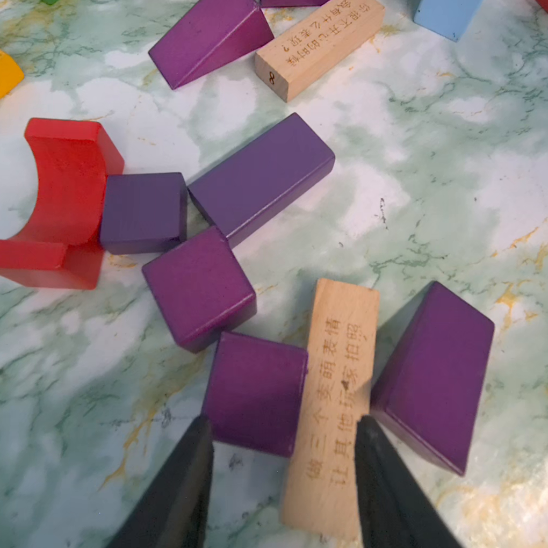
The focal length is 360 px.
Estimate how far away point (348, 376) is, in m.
0.13
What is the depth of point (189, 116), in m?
0.18
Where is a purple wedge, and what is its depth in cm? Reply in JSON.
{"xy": [434, 375], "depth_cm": 12.7}
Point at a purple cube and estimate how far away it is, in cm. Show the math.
Location: (253, 391)
Edges: (208, 383), (300, 404)
Span in the image = √((300 - 208)² + (404 - 383)²) = 94 px
True span ≈ 2.9 cm
Depth = focal length × true span / span in the image = 360 × 2.9 / 94 = 11.1 cm
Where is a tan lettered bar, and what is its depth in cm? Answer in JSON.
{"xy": [335, 403], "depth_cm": 12.5}
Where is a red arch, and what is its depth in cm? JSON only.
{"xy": [64, 196], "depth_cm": 14.7}
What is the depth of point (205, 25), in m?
0.19
